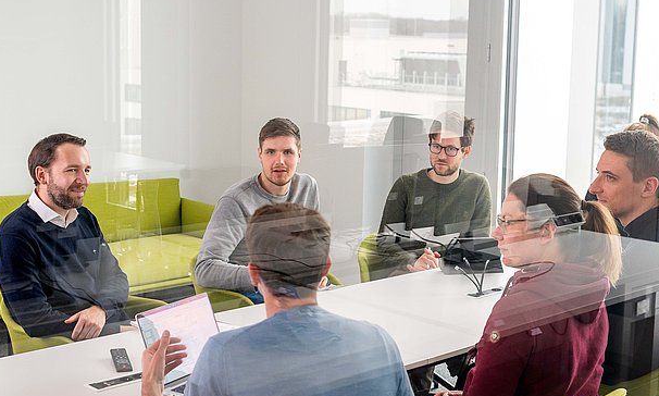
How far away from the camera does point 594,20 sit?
257 centimetres

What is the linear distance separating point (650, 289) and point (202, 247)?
1838mm

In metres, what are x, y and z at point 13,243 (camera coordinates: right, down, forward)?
(-0.45, 0.06, 1.24)

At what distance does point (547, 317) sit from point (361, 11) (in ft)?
3.42

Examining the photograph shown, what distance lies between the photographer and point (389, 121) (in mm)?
1838

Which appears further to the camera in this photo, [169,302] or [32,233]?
[169,302]

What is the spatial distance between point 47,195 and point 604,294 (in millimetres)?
1824

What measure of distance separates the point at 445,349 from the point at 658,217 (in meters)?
1.01

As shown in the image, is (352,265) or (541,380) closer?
(352,265)

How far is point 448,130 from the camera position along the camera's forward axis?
207 cm

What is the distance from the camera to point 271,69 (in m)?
1.53

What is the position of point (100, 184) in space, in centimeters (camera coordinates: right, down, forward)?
(-35, -2, 133)

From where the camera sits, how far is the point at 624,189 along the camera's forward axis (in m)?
2.68

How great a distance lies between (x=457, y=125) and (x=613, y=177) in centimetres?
78

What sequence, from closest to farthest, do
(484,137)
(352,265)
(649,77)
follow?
(352,265)
(484,137)
(649,77)

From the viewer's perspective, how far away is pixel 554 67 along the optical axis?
2442 mm

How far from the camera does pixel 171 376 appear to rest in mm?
1587

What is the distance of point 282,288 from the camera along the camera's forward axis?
168 cm

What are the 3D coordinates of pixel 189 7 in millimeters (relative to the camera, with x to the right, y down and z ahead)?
(-221, -301, 1395)

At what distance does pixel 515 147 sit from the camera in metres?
2.30

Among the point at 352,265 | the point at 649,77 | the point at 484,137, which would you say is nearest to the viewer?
the point at 352,265

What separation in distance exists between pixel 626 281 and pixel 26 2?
2.10 m

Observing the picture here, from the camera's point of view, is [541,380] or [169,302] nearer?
[169,302]
